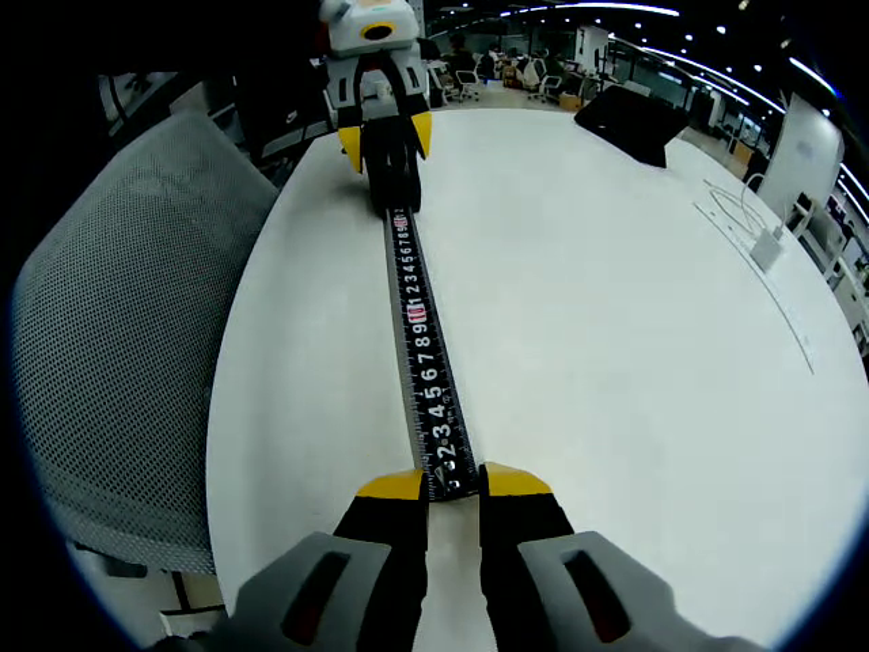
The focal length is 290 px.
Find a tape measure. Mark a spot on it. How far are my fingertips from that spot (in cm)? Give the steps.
Where the fingertips would meet: pixel (454, 466), depth ≈ 12.5 cm
Tape measure: pixel (432, 408), depth ≈ 13.7 cm
Ahead = object depth − fingertip depth = 13.7 − 12.5 = 1.2 cm
Right of the fingertips ≈ -1.1 cm
Down from the fingertips ≈ -2.6 cm
Total distance = √(ahead² + right² + down²) = √(1.2² + (-1.1)² + (-2.6)²) = 3.1 cm
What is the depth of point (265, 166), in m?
1.160
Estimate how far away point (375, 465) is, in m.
0.131
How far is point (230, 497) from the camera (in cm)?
11.5
